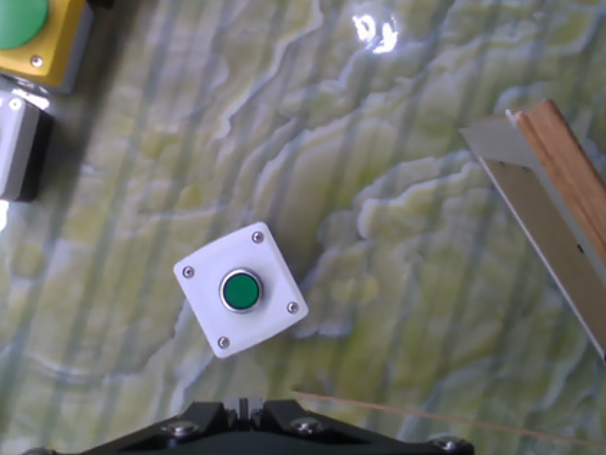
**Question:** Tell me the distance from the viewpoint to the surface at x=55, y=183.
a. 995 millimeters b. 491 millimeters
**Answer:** b.

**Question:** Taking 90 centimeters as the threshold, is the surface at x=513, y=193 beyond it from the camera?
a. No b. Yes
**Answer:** a.

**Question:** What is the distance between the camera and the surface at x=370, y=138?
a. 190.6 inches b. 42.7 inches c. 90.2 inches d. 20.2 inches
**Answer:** d.

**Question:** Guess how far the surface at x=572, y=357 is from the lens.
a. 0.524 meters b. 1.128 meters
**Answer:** a.

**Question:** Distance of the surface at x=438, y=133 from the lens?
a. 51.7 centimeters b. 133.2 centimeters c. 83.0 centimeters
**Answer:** a.

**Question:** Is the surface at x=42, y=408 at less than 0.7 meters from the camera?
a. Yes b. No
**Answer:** a.

